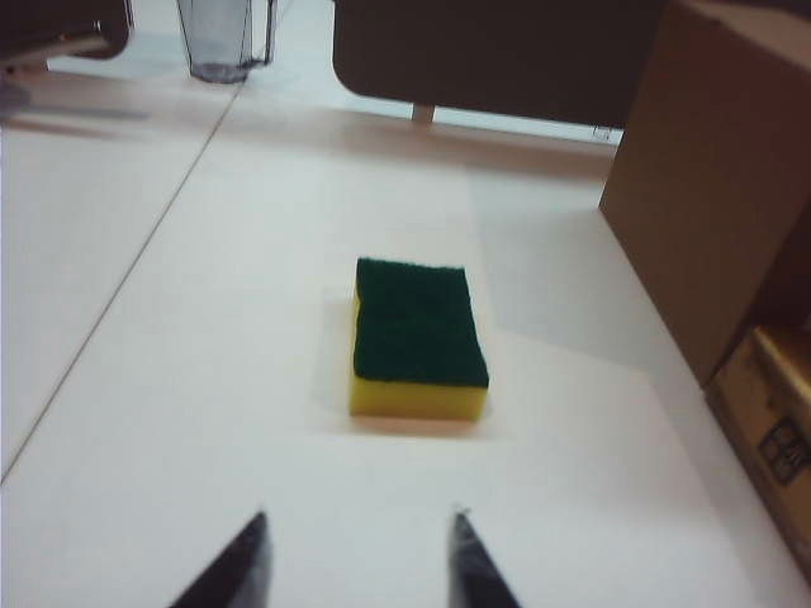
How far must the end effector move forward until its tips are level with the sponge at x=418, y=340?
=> 7.7 in
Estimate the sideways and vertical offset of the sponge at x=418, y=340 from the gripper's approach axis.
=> 0.3 in right and 3.4 in down
